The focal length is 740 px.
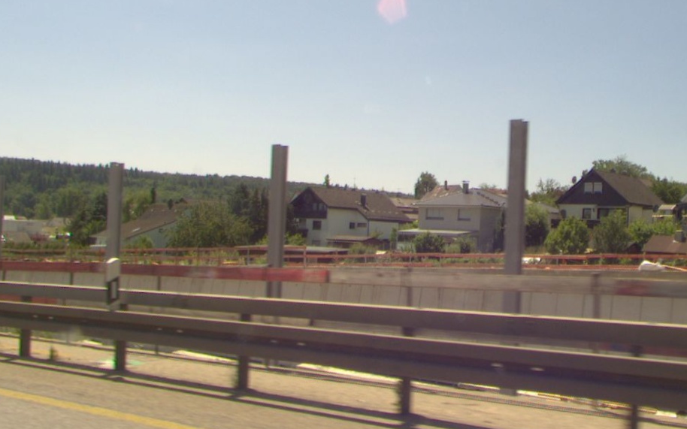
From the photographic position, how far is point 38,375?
852 cm

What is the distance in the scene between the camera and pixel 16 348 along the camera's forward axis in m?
10.7

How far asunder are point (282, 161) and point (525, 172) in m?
5.00

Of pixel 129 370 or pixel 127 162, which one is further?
pixel 127 162

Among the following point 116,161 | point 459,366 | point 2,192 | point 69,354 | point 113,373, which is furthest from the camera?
point 459,366

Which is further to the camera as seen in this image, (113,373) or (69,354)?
(69,354)

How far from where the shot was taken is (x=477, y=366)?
34.4 metres

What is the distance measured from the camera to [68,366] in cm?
910

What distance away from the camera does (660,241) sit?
173 feet

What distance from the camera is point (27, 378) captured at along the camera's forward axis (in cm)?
835

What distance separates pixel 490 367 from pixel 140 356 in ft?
86.4

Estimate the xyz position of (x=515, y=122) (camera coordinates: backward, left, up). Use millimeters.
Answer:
(-11011, -2642, 1352)

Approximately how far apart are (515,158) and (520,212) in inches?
31.7

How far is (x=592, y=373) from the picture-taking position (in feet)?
101

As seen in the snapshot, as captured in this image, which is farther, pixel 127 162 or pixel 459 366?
pixel 459 366

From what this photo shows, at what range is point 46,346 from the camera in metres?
10.9

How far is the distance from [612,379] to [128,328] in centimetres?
2640

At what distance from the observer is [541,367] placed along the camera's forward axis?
1273 inches

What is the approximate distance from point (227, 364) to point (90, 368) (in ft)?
4.94

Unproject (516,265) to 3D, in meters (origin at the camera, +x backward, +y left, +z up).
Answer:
(-10.94, -2.63, -0.75)

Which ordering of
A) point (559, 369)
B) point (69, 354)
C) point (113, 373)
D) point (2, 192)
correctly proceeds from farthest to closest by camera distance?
point (559, 369)
point (2, 192)
point (69, 354)
point (113, 373)

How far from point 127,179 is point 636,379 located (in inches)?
873

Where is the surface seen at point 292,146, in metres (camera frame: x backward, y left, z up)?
(-14.26, 0.92, 1.24)
